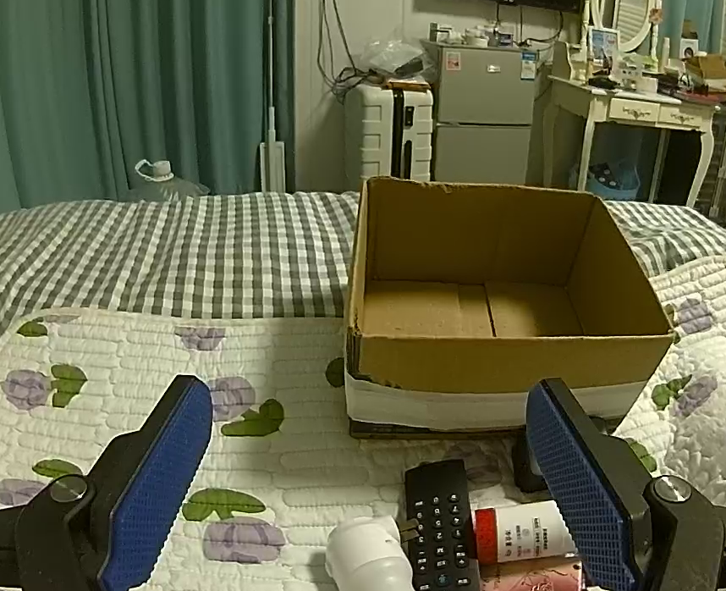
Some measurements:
how about point [301, 249], is it farther than 29 inches from the camera
no
Looking from the camera, how much further away is point [201, 235] than point [149, 467]?
about 18.3 inches
Find the distance between point [217, 262] and point [577, 389].
about 13.9 inches
Q: distance between point [201, 235] and point [301, 249]?
about 4.6 inches
camera to point [577, 389] distance pls
about 12.9 inches
Between point [443, 160] and point [217, 262], which is further from where the shot was taken?
point [443, 160]
Distance from point [149, 467] to point [443, 160]?
about 77.3 inches
